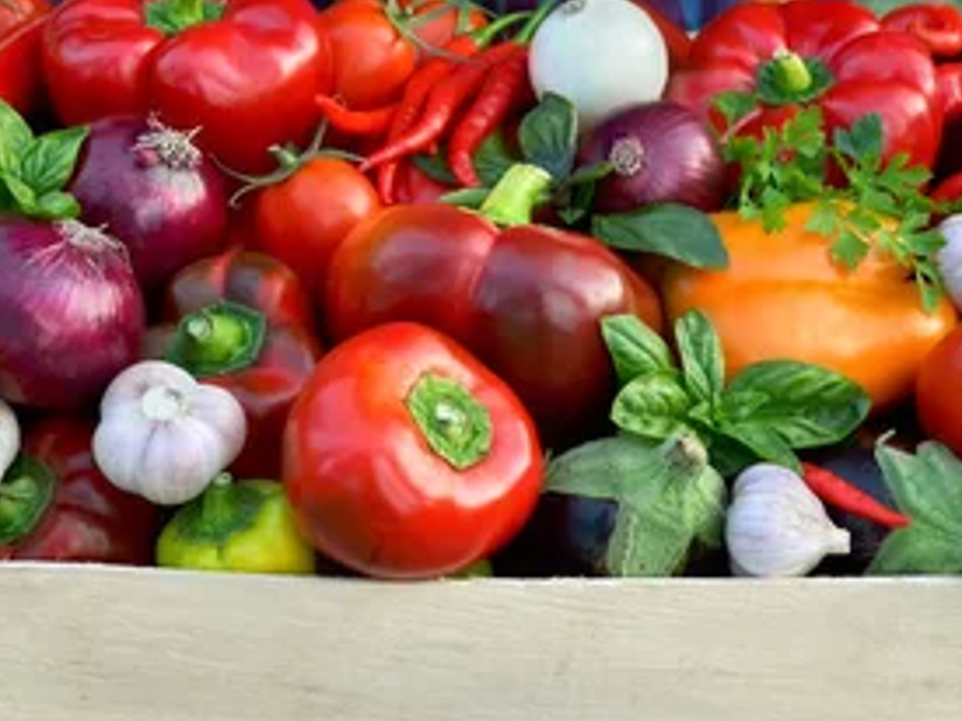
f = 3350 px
[request] What would the red bell pepper at (498, 295) measure tip to tip? Use m.
[reply] 0.11
